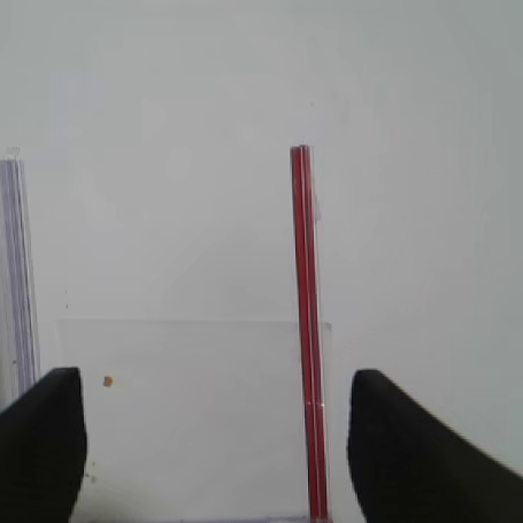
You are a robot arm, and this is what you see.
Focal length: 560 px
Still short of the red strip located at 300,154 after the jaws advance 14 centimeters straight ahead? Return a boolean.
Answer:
True
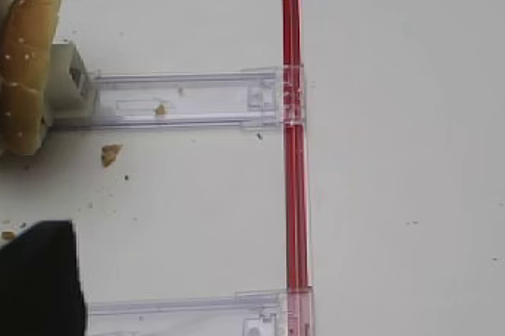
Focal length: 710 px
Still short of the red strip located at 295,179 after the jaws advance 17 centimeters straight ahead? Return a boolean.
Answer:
True
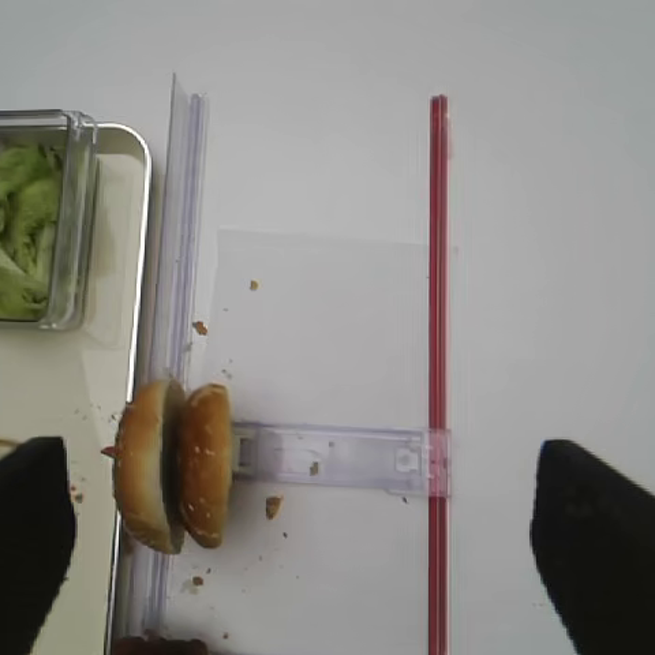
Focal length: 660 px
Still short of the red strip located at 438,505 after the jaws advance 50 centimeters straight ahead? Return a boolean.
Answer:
False
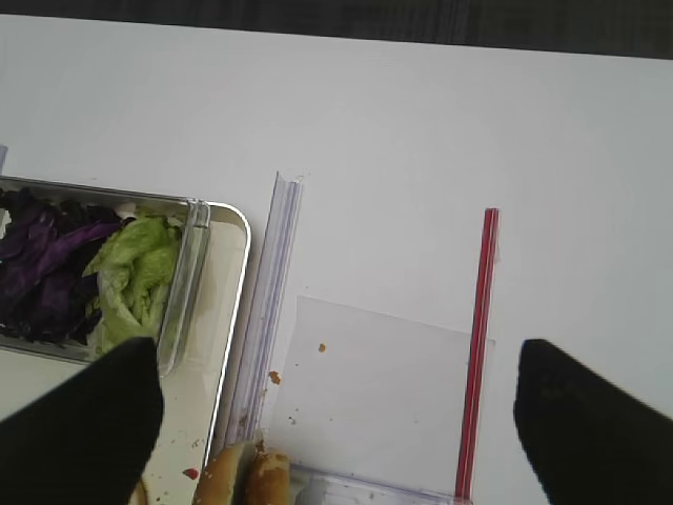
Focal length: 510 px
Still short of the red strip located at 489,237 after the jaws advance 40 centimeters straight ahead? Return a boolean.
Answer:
False
